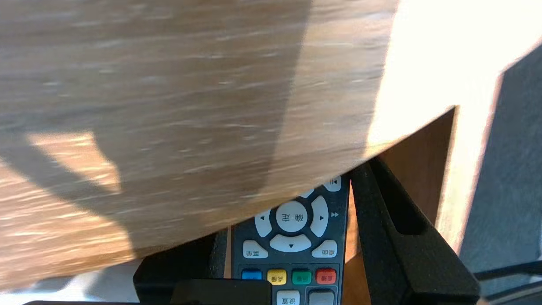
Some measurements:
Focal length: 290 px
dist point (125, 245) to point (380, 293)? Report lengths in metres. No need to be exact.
Approx. 0.07 m

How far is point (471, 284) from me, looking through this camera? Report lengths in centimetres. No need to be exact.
Approx. 7 cm

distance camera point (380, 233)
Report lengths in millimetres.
Approx. 87 mm

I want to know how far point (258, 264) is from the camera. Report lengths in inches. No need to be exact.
Approx. 5 in

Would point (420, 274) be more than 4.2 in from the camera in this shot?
No

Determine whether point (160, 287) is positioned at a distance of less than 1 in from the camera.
No

